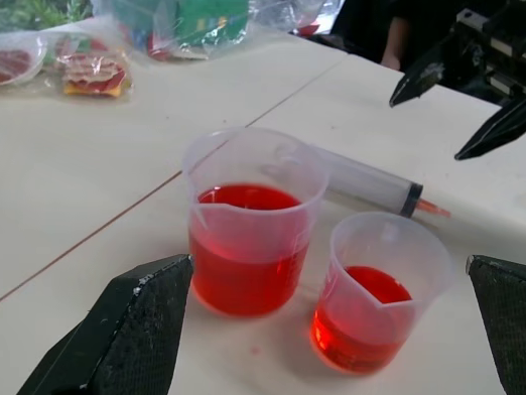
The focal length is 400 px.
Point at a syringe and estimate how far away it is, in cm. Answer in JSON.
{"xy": [374, 182], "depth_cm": 40.7}
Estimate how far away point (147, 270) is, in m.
0.082
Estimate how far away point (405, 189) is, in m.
0.396
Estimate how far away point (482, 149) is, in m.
0.269
